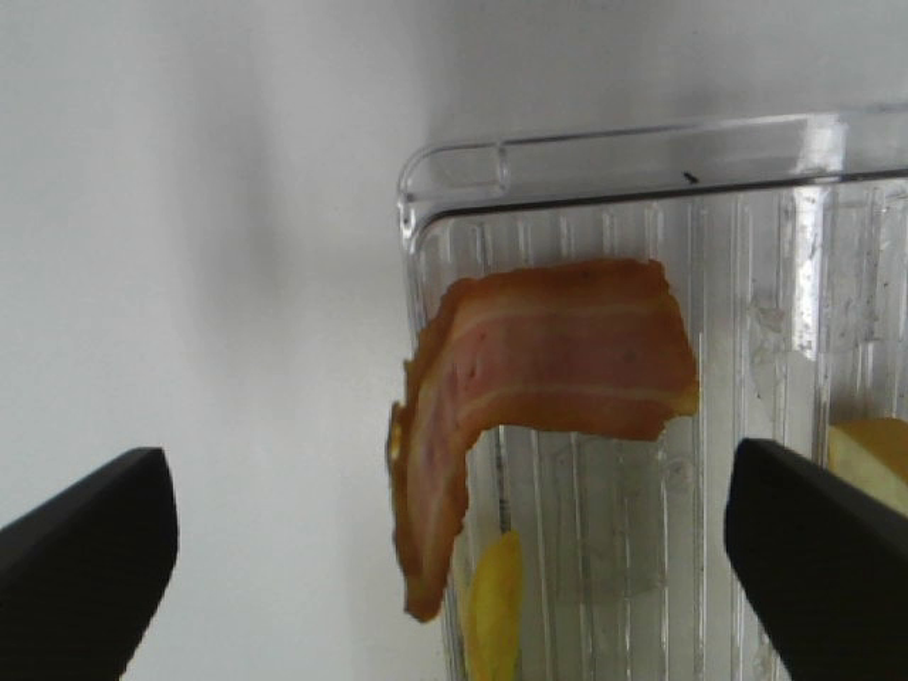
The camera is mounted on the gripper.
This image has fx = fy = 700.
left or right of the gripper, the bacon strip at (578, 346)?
right

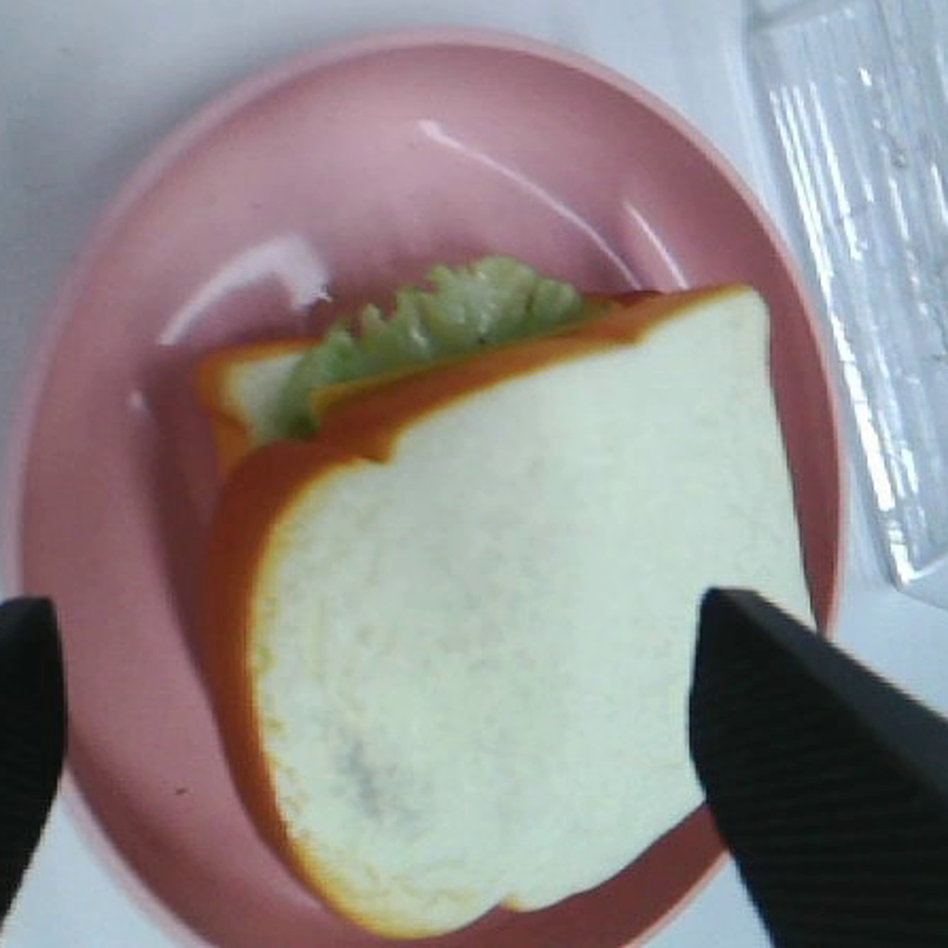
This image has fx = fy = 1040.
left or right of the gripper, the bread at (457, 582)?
right

